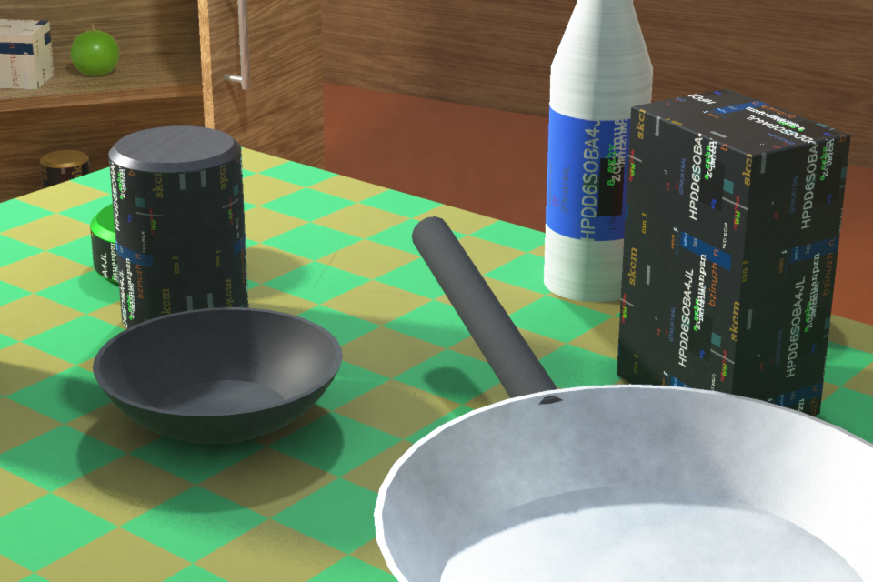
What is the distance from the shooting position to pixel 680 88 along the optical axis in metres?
3.48

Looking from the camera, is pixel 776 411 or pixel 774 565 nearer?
pixel 774 565

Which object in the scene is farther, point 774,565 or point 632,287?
point 632,287

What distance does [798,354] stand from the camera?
0.83 m

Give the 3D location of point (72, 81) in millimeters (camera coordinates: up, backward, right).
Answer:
(280, -2177, -486)

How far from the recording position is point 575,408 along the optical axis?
2.572 ft

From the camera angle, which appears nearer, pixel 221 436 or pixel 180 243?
pixel 221 436

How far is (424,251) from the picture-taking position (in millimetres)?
899

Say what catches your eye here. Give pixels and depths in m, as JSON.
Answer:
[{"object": "box", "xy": [730, 248], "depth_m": 0.794}, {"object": "bowl", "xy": [218, 372], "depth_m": 0.887}]

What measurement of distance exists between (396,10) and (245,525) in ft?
10.11

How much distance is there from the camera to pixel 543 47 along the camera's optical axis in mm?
3603

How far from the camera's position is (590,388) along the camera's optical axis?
0.79 m

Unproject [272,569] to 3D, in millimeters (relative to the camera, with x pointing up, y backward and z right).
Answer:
(-123, -723, -73)

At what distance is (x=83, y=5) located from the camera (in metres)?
2.24

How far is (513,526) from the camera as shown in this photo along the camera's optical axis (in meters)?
0.75

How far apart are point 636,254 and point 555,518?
0.17m

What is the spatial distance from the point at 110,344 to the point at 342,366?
0.13 metres

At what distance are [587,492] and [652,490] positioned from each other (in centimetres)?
3.1
